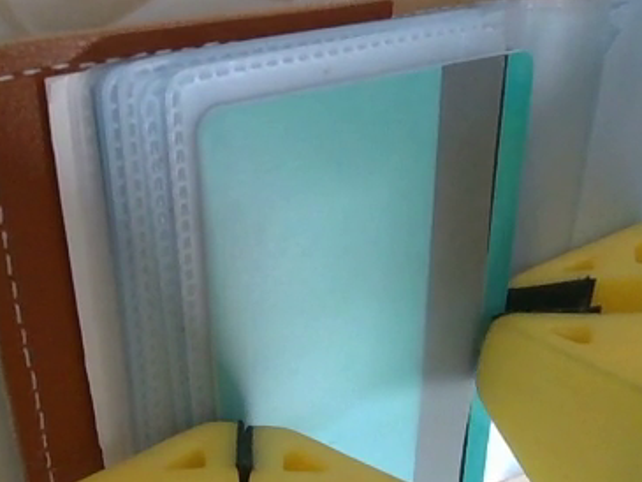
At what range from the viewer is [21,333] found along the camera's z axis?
0.075 m

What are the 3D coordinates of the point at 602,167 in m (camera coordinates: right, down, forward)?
(0.049, -0.013, 0.126)

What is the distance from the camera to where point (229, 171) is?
0.079 m

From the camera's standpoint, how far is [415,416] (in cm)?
11.6

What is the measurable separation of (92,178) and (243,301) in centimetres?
2.5

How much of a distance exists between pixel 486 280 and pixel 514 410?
20mm

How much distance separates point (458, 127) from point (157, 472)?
0.196 ft

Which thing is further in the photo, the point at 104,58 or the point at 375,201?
the point at 375,201

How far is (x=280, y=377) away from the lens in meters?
0.095

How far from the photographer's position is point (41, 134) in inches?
2.70

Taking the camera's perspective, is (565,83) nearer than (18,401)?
No

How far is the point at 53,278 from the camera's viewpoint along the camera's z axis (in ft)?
0.245

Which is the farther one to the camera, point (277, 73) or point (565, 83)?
point (565, 83)

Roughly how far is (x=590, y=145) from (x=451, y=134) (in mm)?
36

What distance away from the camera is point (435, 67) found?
92 millimetres

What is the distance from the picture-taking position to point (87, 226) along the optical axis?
0.074 meters

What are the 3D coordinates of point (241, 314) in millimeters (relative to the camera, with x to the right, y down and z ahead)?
(-10, 9, 87)

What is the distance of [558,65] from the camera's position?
0.109 metres

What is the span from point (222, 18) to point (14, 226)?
3.5 centimetres

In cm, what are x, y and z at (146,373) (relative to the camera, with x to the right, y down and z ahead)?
(-2.1, 1.6, 8.3)
